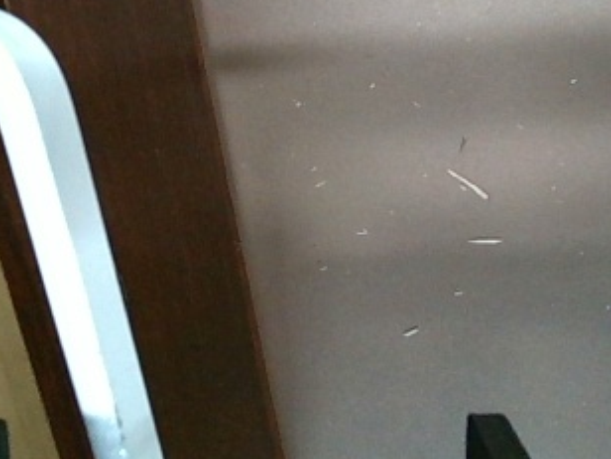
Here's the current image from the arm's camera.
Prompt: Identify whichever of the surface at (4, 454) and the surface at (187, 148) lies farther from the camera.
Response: The surface at (187, 148)

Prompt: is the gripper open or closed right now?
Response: it looks open, with its dark fingertips far apart at the bottom edge.

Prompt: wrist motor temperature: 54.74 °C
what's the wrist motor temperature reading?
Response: 54.74 °c

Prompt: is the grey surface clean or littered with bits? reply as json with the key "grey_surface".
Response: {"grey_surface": "littered with bits"}

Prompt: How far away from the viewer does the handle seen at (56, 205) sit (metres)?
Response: 0.126 m

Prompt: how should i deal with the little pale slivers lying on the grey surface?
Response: they're tiny and thin, so sweep or vacuum them up rather than trying to grip each one.

